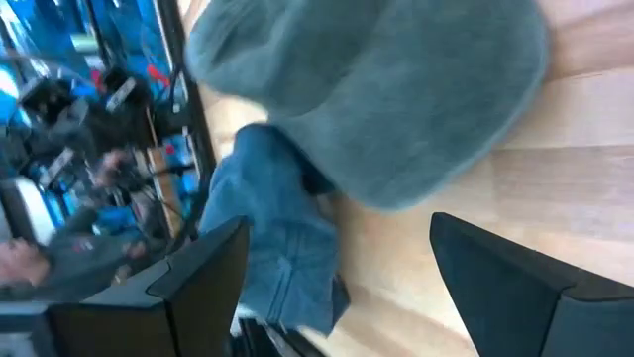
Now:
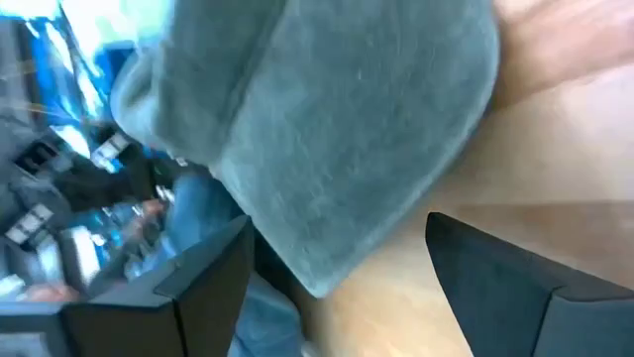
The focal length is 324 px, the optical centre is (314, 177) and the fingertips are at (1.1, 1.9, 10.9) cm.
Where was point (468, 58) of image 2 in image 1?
[528, 51]
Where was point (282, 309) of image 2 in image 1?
[327, 232]
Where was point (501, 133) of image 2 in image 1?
[550, 100]
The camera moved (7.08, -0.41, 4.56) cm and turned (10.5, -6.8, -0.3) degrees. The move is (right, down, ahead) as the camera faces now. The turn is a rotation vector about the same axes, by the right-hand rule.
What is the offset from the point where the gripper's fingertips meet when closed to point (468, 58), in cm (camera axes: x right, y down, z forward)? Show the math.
Same point in image 1: (528, 51)
Lens distortion: small
Corrected for the turn = (528, 51) rotated by (-10.5, 6.8, 0.3) degrees = (575, 109)
Parallax in x = 575 - 468 = 107 px
Pixels from centre = 575 - 314 = 261 px
Depth = (focal length · move right - pixels from centre · move ahead) / parallax = (324 · 7.08 - 261 · 4.56) / 107 = (2293.92 - 1190.16) / 107 = 1103.76 / 107 = 10.3 cm
Right of the camera = (x - centre x) · depth / focal length = (468 - 314) · 10.3 / 324 = 4.9 cm
Down from the camera = (y - centre y) · depth / focal length = (58 - 177) · 10.3 / 324 = -3.8 cm
From the fingertips = (right, down, depth) - fingertips = (4.9, -3.8, 10.3) - (1.1, 1.9, 10.9) = (3.8, -5.7, -0.6) cm
Between the fingers? no
